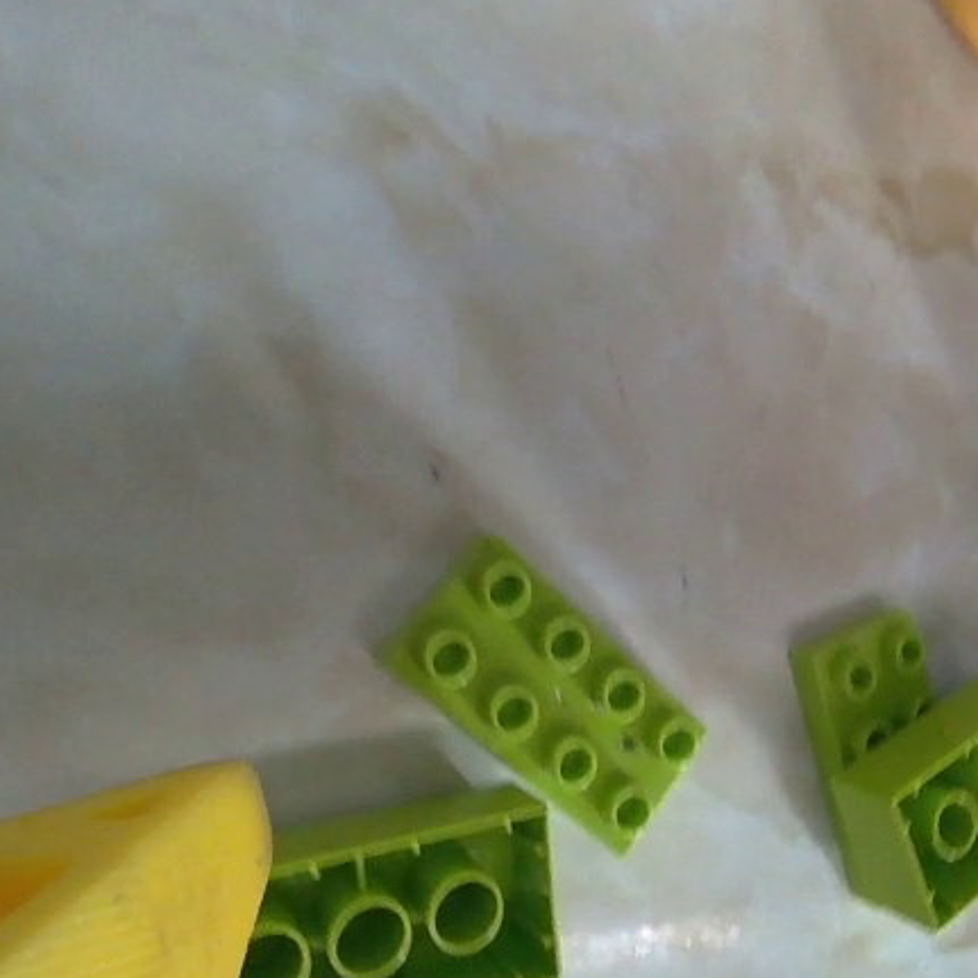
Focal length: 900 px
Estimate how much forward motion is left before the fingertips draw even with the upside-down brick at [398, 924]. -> 30 millimeters
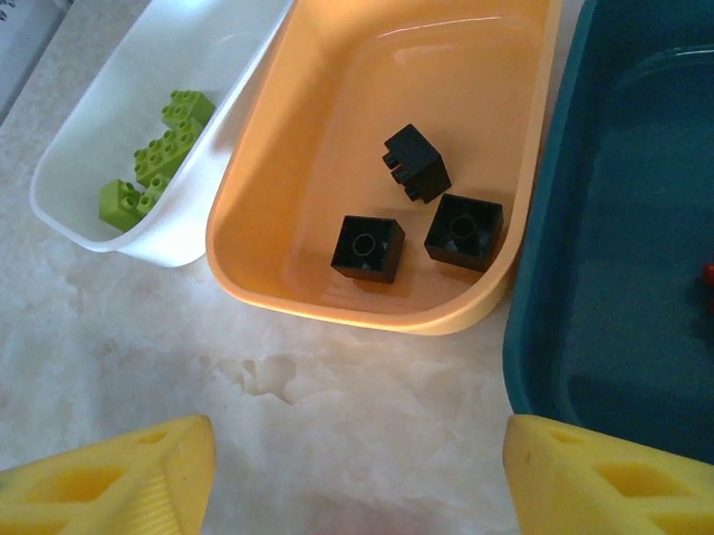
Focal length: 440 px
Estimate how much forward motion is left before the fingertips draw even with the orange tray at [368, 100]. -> 263 millimeters
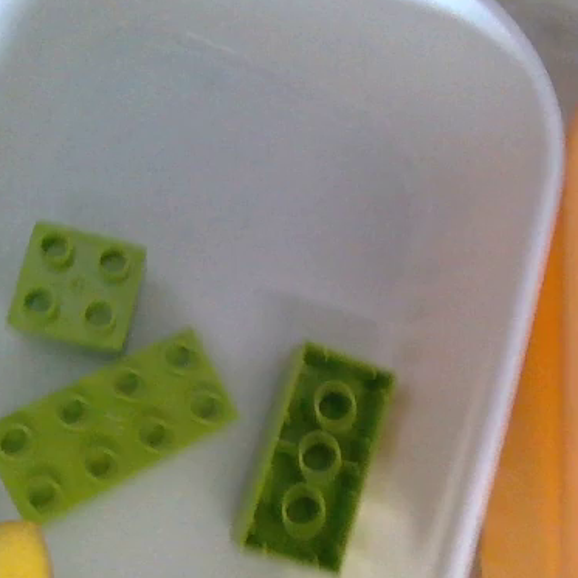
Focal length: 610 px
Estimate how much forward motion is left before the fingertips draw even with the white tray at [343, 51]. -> 148 millimeters
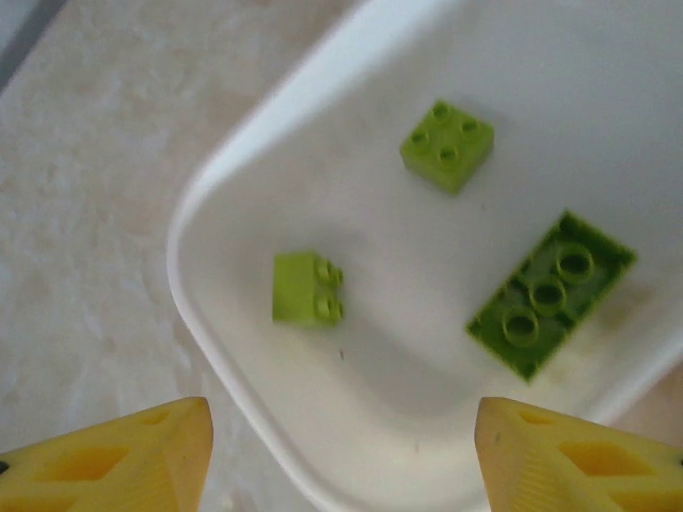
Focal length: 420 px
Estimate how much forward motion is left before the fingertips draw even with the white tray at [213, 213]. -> 107 millimeters
